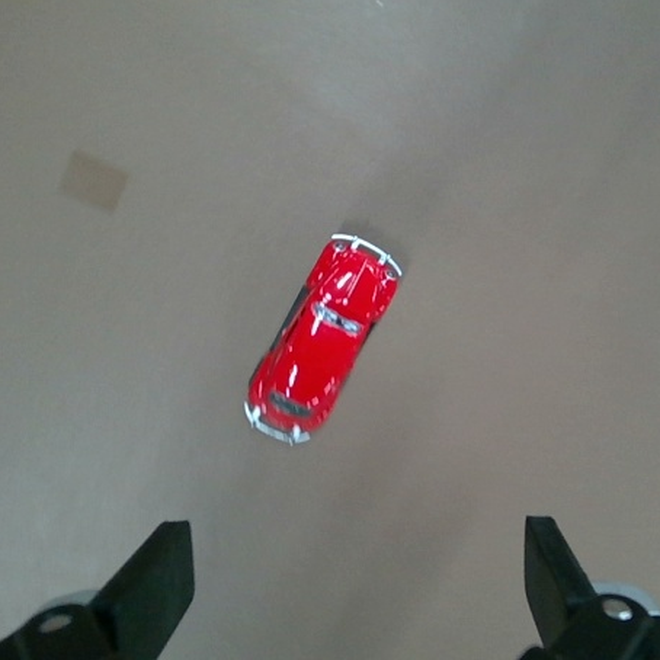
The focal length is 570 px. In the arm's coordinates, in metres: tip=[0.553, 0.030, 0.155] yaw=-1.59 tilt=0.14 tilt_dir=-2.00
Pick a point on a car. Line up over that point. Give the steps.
Car: pixel (297, 383)
Going straight down, the gripper lands at: (343, 385)
Offset right in the image ≈ -0.025 m
Offset up in the image ≈ 0.011 m
Image right, in the arm's axes = (cos(yaw), sin(yaw)) = (cos(-1.59), sin(-1.59)) = (-0.019, -1.000)
Image up, in the arm's axes = (-sin(yaw), cos(yaw)) = (1.000, -0.019)
Move = offset right · image right + offset up · image up = -0.025 · (-0.019, -1.000) + 0.011 · (1.000, -0.019) = (0.011, 0.025) m
New position = tip + move = (0.553, 0.030) + (0.011, 0.025) = (0.564, 0.055) m
Length of the move = √(0.011² + 0.025²) = 0.027 m
Lined up before the move (within 0.02 m)? 0.027 ≥ 0.02, so no
